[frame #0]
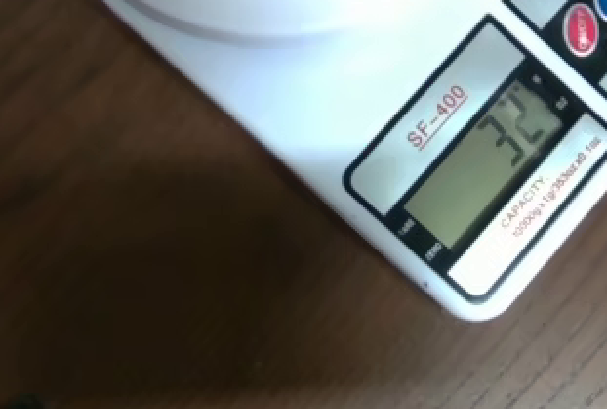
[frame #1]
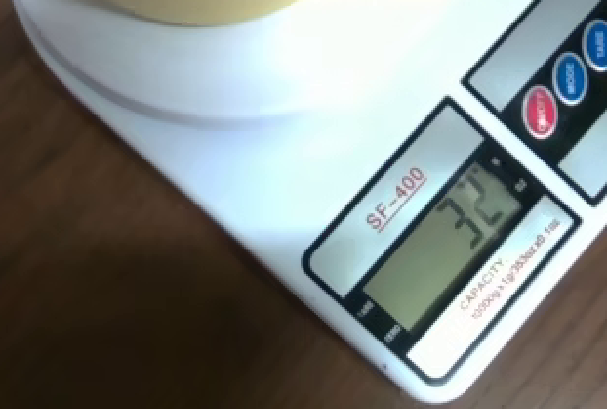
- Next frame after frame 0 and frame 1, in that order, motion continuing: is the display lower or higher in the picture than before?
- Lower.
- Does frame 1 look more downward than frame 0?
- No.
